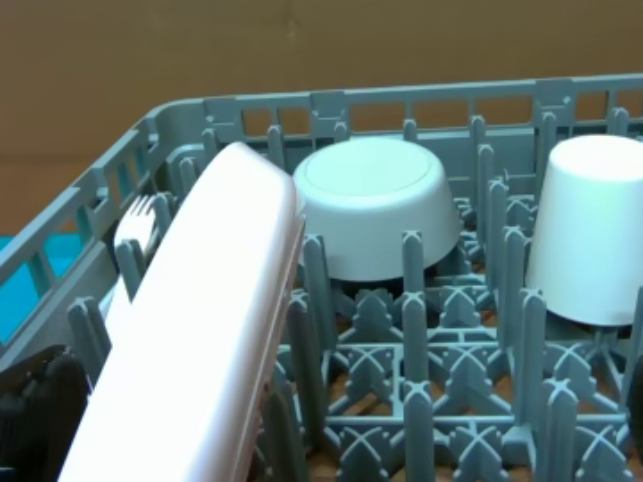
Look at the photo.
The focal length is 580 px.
Compared with the fingertips, the pinkish plate at [193, 322] sits off to the side by three centimetres left.
